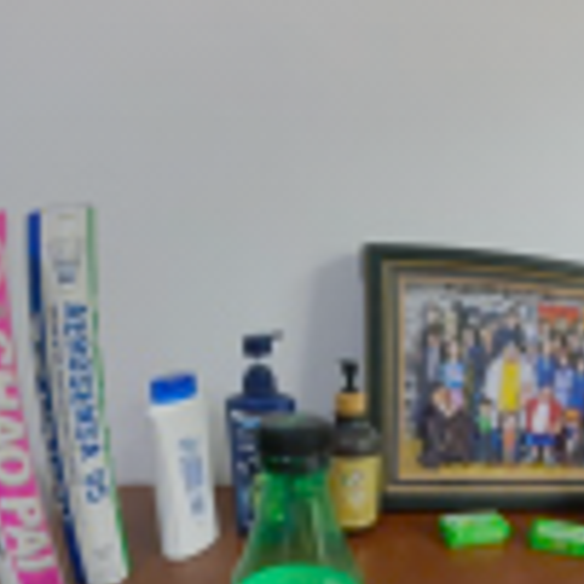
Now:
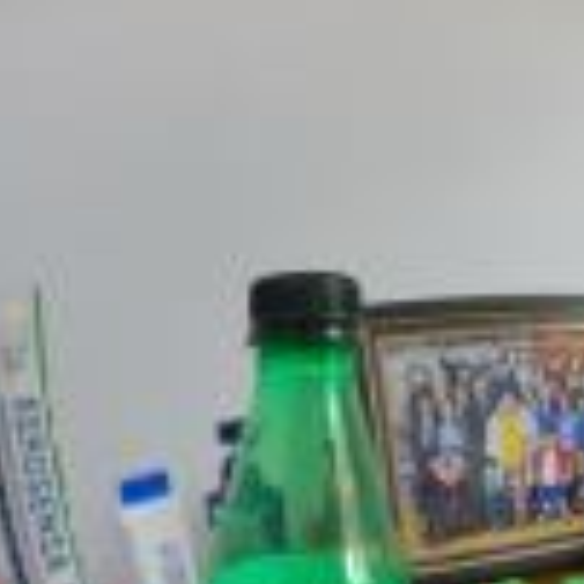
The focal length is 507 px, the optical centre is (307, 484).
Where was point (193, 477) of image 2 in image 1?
[218, 380]
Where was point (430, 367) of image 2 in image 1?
[444, 308]
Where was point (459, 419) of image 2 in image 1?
[464, 358]
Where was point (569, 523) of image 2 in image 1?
[553, 470]
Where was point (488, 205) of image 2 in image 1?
[522, 167]
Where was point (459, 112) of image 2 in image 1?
[508, 77]
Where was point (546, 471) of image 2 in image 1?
[537, 419]
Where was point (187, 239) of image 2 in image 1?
[232, 162]
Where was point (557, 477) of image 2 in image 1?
[547, 427]
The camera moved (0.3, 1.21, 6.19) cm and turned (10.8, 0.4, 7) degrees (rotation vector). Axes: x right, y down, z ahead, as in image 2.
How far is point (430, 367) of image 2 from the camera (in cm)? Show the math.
Match in image 1: (444, 308)
Lens distortion: too large to triangulate
Depth ~ 59.7 cm
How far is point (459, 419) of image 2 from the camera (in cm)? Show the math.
Match in image 1: (464, 358)
Lens distortion: too large to triangulate
Depth ~ 59.5 cm
